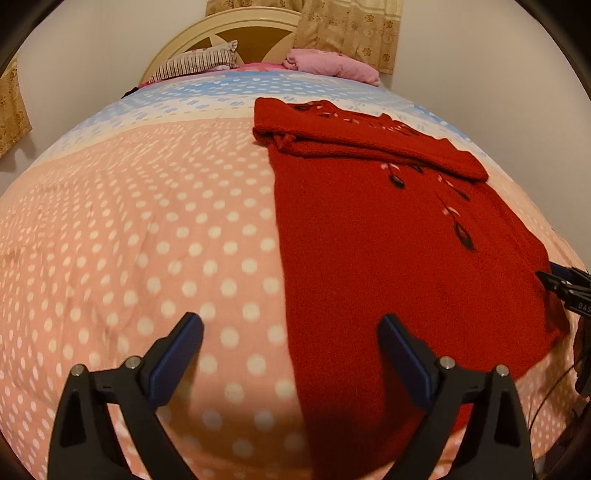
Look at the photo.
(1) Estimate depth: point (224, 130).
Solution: 284 mm
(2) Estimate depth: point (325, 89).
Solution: 602 mm
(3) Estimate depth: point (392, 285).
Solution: 124 mm
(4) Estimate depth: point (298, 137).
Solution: 232 mm
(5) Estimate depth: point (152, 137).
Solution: 278 mm
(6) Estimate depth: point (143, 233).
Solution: 143 mm
